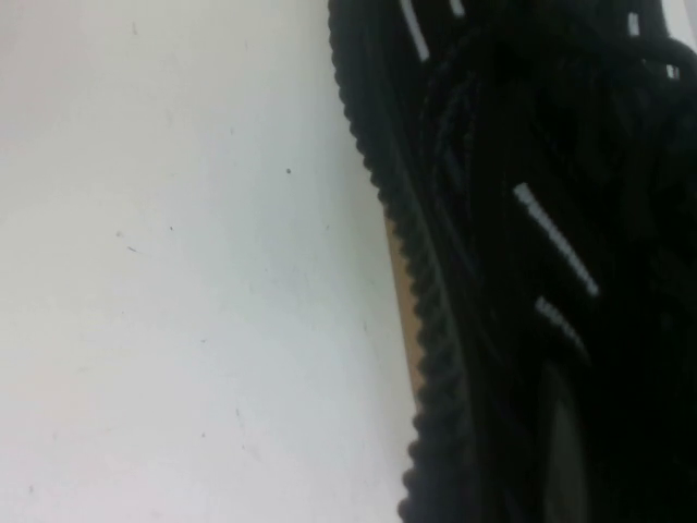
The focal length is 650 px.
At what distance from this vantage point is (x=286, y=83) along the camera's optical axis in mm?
485

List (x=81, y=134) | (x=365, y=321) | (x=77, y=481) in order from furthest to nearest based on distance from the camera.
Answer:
(x=365, y=321), (x=81, y=134), (x=77, y=481)

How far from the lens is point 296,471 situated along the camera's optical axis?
0.41m

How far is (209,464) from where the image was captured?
1.249 feet

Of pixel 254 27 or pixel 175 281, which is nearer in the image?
pixel 175 281

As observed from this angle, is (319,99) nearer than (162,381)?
No

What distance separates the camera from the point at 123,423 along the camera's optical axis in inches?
14.31

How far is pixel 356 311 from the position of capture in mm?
460

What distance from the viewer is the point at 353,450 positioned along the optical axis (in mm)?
429

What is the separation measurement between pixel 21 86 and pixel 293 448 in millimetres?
270

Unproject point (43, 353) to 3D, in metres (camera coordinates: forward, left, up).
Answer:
(0.353, 0.158, -0.045)

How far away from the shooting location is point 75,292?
370 millimetres

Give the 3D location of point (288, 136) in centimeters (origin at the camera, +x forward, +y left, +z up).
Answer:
(47.2, 3.7, 9.5)

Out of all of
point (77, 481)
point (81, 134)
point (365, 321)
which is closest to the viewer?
point (77, 481)

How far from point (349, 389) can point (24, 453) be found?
0.20 metres

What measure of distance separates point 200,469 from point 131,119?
219 millimetres

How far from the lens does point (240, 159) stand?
1.466 feet

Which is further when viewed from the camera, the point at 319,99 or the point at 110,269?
the point at 319,99

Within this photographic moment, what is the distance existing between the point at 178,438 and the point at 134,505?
0.04 m

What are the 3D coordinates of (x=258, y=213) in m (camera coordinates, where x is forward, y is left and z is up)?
(0.443, 0.054, 0.038)

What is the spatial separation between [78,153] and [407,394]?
0.27 m

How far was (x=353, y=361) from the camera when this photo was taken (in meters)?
0.45

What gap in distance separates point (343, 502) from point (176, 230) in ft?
0.66
